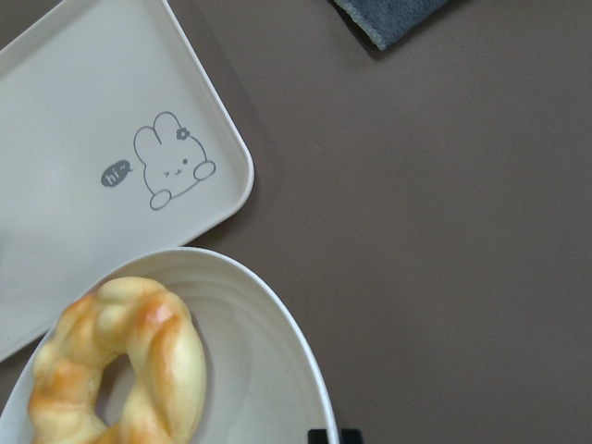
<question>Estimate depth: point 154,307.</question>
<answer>20.4 cm</answer>
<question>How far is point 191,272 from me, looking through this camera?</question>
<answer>22.1 cm</answer>
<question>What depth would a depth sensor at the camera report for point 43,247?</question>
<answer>34.6 cm</answer>
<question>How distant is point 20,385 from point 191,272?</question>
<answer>10.7 cm</answer>
